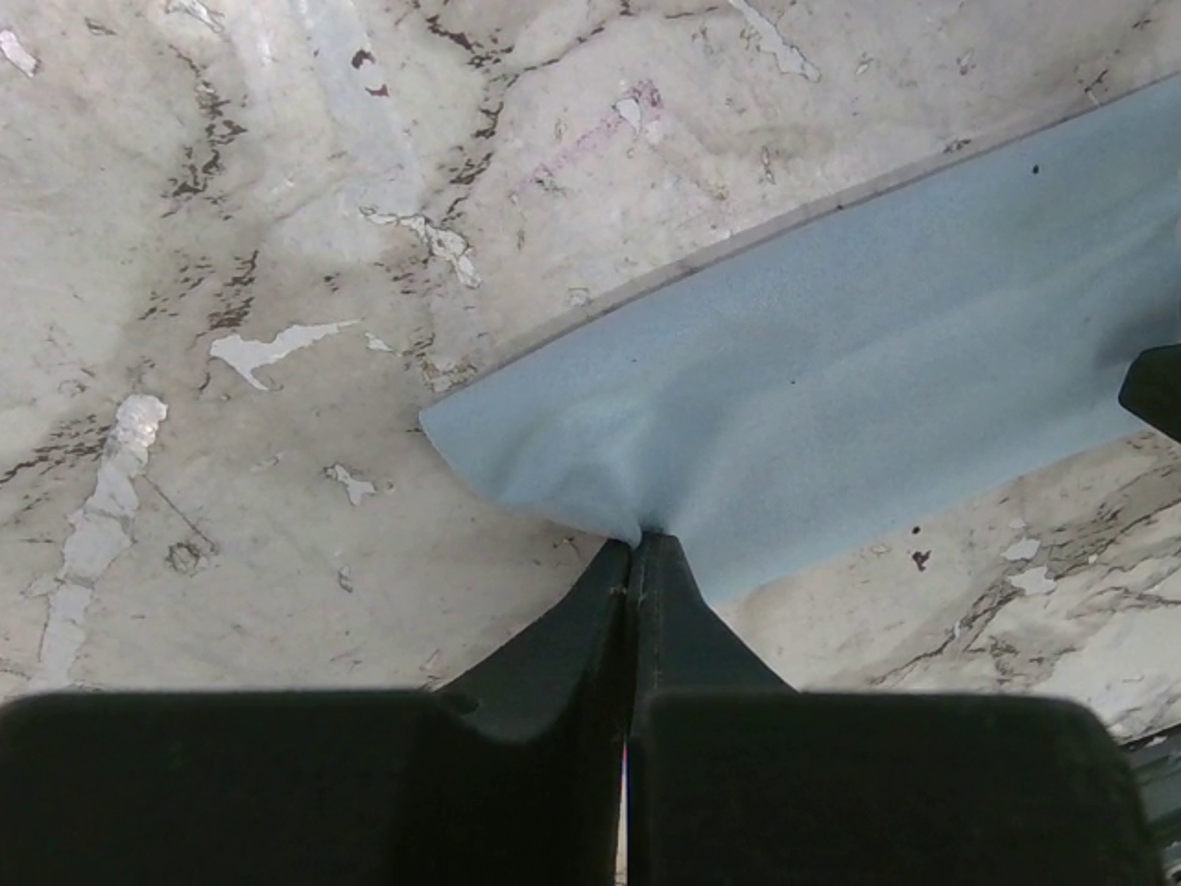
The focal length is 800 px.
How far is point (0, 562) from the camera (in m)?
0.126
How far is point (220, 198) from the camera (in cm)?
10.9
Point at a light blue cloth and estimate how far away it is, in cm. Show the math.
Pixel: (882, 360)
Edges: (527, 510), (1176, 240)
Size in pixels = √((1176 - 527)² + (510 - 240)²) = 703 px
Physical size ≈ 12.9 cm
Depth = focal length · physical size / size in pixels = 800 · 12.9 / 703 = 14.7 cm
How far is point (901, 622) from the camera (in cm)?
17.9
